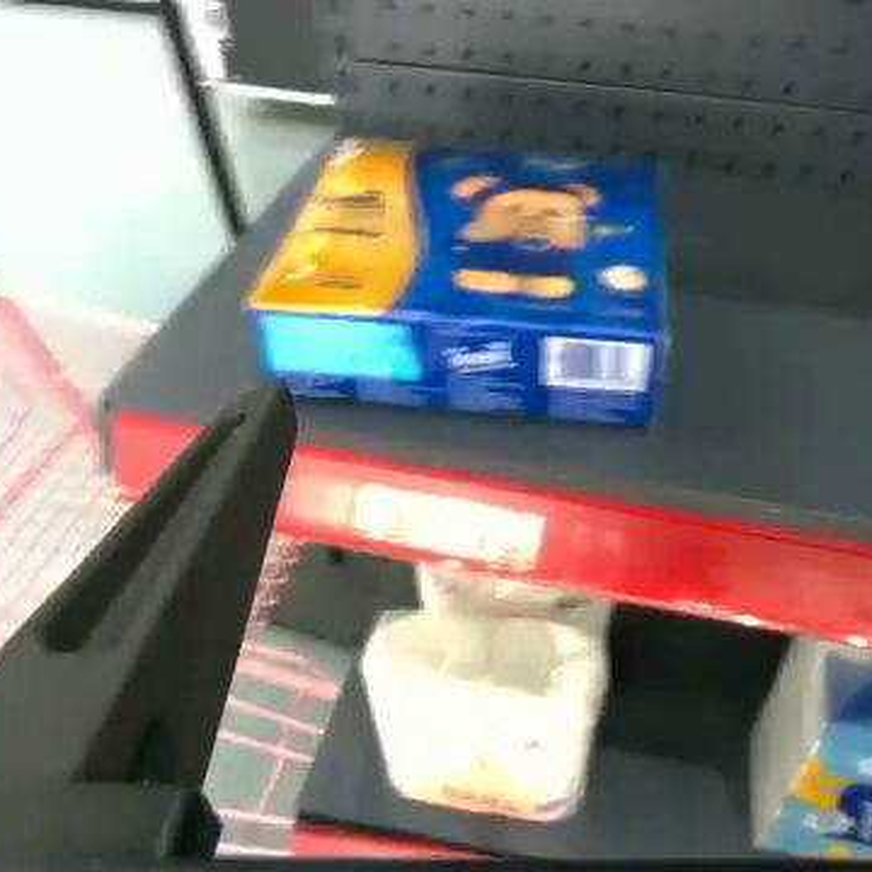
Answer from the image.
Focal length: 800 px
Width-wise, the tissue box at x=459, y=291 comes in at 6.1 inches.
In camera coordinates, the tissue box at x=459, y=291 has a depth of 12.0 inches.
